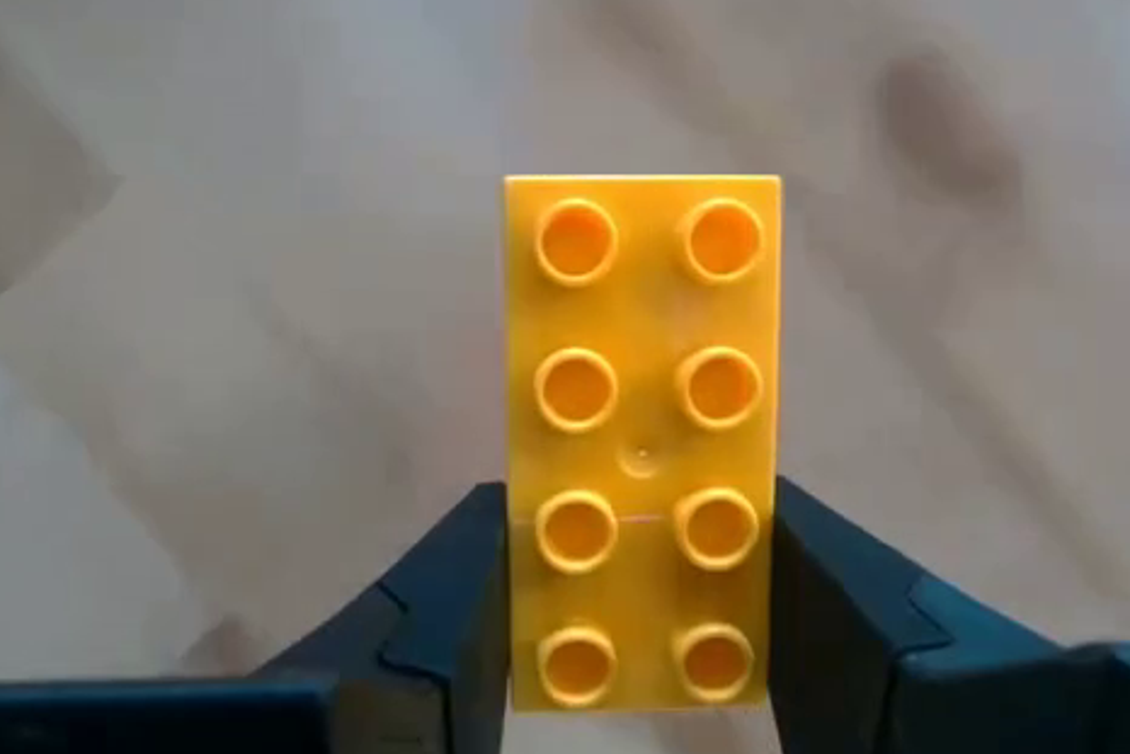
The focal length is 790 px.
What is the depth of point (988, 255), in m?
0.14
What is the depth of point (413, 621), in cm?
6.7
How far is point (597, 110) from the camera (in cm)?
13.9
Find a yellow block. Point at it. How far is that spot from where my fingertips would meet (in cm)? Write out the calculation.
Where the fingertips would meet: at (624, 512), depth ≈ 10.9 cm
Yellow block: at (643, 253), depth ≈ 8.8 cm
Forward = object depth − fingertip depth = 8.8 − 10.9 = -2.1 cm
Right of the fingertips ≈ 0.0 cm
Down from the fingertips ≈ -3.2 cm
Straight-line distance = √(forward² + right² + down²) = √((-2.1)² + 0.0² + (-3.2)²) = 3.8 cm
